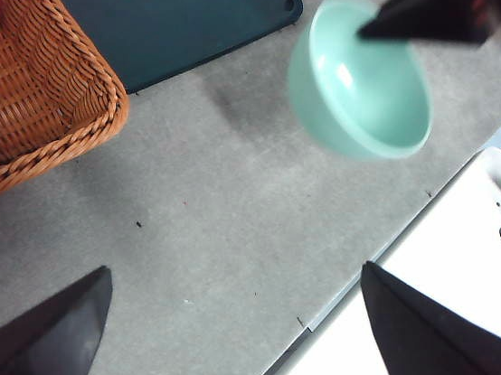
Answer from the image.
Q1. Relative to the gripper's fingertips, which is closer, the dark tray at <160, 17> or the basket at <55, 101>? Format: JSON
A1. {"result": "basket"}

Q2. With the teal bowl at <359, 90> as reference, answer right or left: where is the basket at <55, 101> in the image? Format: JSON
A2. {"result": "left"}

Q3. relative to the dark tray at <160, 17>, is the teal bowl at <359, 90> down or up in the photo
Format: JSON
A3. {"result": "down"}

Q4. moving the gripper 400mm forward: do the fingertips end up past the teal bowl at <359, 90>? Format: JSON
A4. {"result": true}

